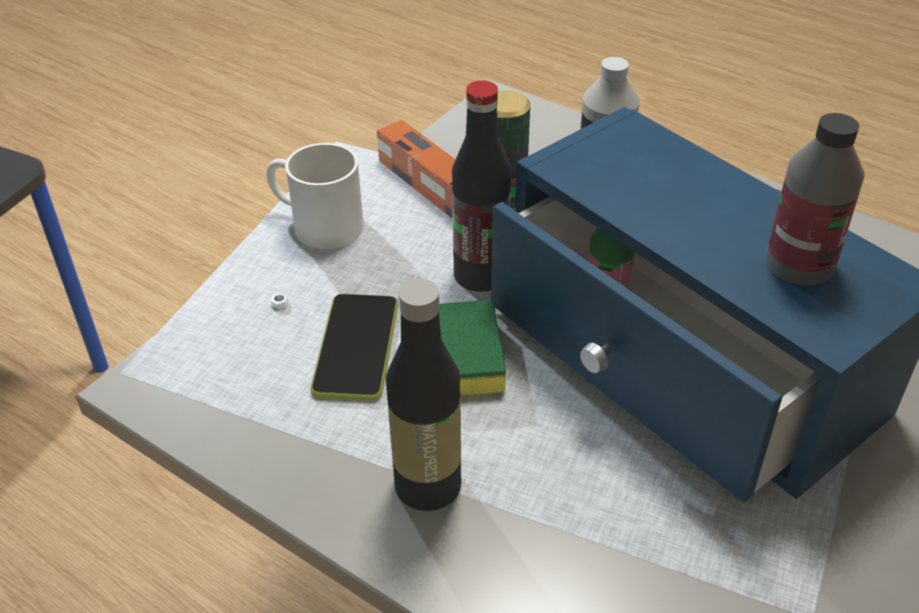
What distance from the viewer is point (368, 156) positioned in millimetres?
1303

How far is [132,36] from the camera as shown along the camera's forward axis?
2.90m

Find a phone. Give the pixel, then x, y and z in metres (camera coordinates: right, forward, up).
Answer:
(355,347), at (-0.104, 1.044, -0.041)

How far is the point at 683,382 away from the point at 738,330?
179mm

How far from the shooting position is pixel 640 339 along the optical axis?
90.2 cm

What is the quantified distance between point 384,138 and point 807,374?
567mm

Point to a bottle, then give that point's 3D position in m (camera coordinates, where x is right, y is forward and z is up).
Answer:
(423, 404), at (-0.028, 0.814, -0.077)

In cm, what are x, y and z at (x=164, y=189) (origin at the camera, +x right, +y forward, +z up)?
(-67.2, 237.6, 26.6)

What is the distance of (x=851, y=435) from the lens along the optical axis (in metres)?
0.92

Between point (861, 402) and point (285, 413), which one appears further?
point (285, 413)

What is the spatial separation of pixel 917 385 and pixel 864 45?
6.839 ft

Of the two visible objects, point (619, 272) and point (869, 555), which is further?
point (619, 272)

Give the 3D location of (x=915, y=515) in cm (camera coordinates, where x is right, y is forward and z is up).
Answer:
(39.5, 90.1, -18.1)

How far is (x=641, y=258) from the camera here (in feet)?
3.61

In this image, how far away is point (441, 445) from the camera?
0.85 m

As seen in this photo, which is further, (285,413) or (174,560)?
(174,560)

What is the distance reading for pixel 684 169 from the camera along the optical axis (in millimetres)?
1003

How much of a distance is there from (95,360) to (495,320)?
1.15 m

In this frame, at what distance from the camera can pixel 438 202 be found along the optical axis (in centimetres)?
121.7
